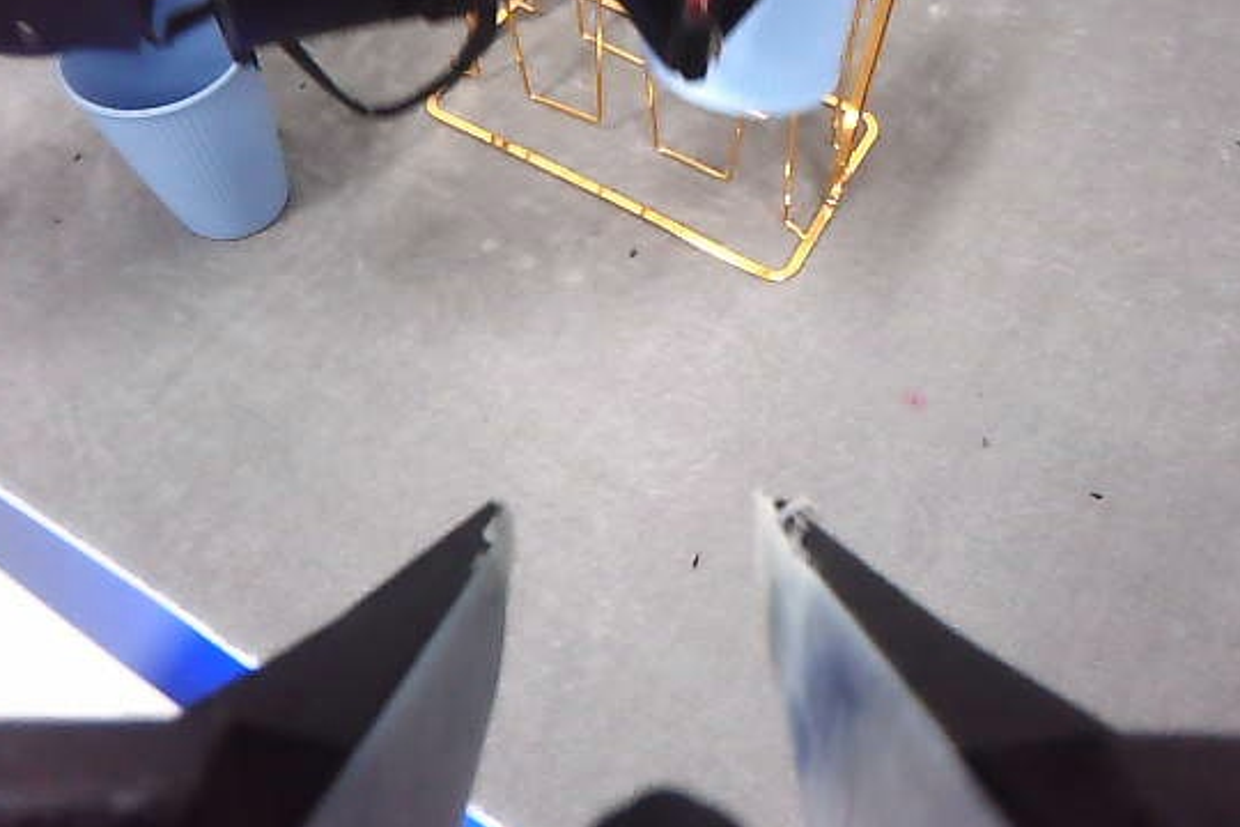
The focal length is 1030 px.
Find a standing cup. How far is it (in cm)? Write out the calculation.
Position in the image: (194, 125)
Edges: (134, 169), (255, 60)
Span in pixels = sqrt((255 - 134)**2 + (169 - 60)**2) = 163 px
Real span ~ 7.3 cm
Depth = focal length * real span / span in pixels = 1030 * 7.3 / 163 = 46.1 cm
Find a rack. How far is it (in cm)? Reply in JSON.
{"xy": [786, 269], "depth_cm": 52.1}
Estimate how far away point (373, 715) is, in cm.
8.0
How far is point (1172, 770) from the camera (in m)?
0.06
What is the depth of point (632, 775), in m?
0.40
